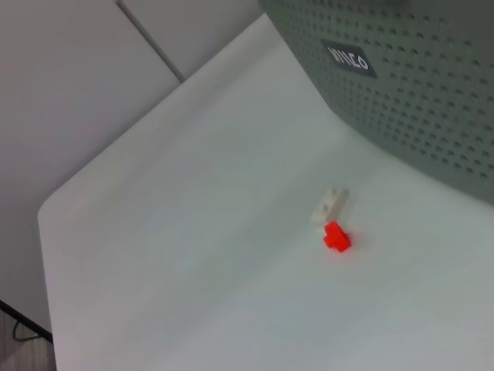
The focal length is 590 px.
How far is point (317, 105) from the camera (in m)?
0.555
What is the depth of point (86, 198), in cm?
70.9
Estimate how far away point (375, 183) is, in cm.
43.7
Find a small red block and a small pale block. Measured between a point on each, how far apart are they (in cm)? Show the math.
Small red block: pixel (337, 240), depth ~ 40.3 cm
Small pale block: pixel (328, 209), depth ~ 43.4 cm
Difference in the image plane ~ 2.3 cm
Depth difference = 43.4 - 40.3 = 3.1 cm
Total distance = sqrt(difference in the image plane**2 + depth difference**2) = sqrt(2.3**2 + 3.1**2) = 3.9 cm
